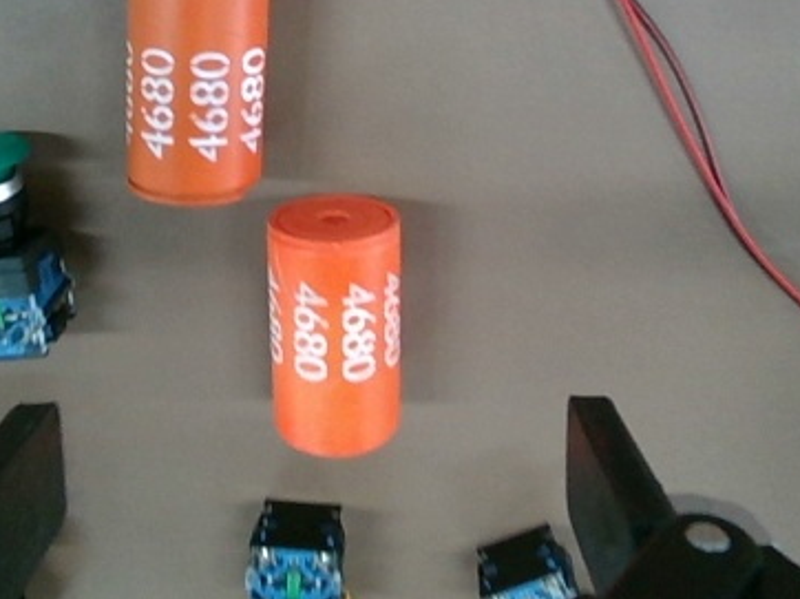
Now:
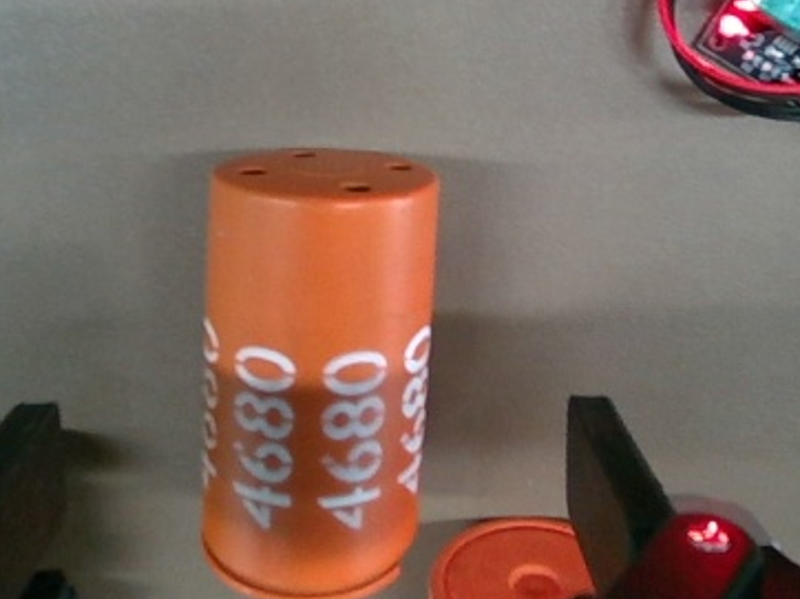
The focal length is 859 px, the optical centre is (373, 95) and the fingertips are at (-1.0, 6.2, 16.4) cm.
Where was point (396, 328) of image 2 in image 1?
[237, 42]
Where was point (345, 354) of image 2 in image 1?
[203, 53]
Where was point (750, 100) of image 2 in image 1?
out of view
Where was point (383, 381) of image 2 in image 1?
[227, 73]
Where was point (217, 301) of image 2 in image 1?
[132, 26]
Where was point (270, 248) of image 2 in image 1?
out of view
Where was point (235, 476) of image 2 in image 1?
[142, 128]
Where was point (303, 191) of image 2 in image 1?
out of view
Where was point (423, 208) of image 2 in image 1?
out of view
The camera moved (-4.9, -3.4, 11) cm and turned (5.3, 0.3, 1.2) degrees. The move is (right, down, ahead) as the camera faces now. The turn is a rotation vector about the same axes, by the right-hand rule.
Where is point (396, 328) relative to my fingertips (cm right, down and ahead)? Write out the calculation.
Same point in image 1: (237, 42)
Lens distortion: small
Corrected for the turn = (237, 42) rotated by (-5.3, -0.3, -1.2) degrees = (232, 124)
Disparity in y = 124 - 328 = -204 px
Pixels from centre = 124 - 95 = 29 px
Depth = (focal length × move down - pixels from centre × move ahead) / disparity = (859 × (-3.4) - 29 × 11) / (-204) = (-2920.6 - 319) / (-204) = -3239.6 / (-204) = 15.9 cm
Right of the camera = (x - centre x) × depth / focal length = (396 - 373) × 15.9 / 859 = 0.4 cm
Down from the camera = (y - centre y) × depth / focal length = (328 - 95) × 15.9 / 859 = 4.3 cm
From the fingertips = (right, down, depth) - fingertips = (0.4, 4.3, 15.9) - (-1.0, 6.2, 16.4) = (1.4, -1.9, -0.5) cm
Is that point where the fingertips would close? no
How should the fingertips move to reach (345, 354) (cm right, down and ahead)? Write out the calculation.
Same point in image 1: (203, 53)
Lens distortion: small
Corrected for the turn = (203, 53) rotated by (-5.3, -0.3, -1.2) degrees = (198, 136)
Disparity in y = 136 - 354 = -218 px
Pixels from centre = 136 - 95 = 41 px
Depth = (focal length × move down - pixels from centre × move ahead) / disparity = (859 × (-3.4) - 41 × 11) / (-218) = (-2920.6 - 451) / (-218) = -3371.6 / (-218) = 15.5 cm
Right of the camera = (x - centre x) × depth / focal length = (345 - 373) × 15.5 / 859 = -0.5 cm
Down from the camera = (y - centre y) × depth / focal length = (354 - 95) × 15.5 / 859 = 4.7 cm
From the fingertips = (right, down, depth) - fingertips = (-0.5, 4.7, 15.5) - (-1.0, 6.2, 16.4) = (0.5, -1.5, -0.9) cm
Is that point where the fingertips would close? maybe
